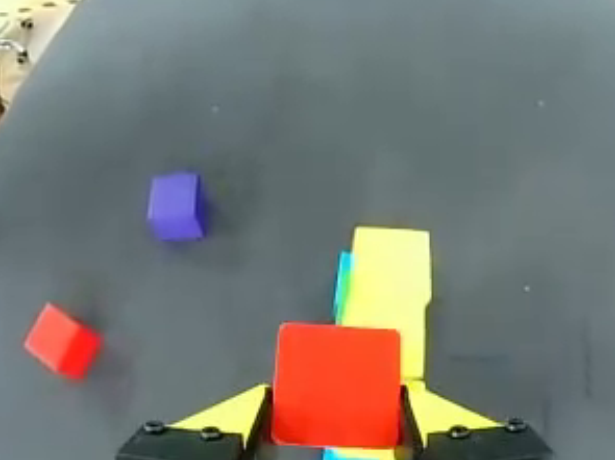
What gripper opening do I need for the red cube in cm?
3.0
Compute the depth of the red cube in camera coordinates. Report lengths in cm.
9.7
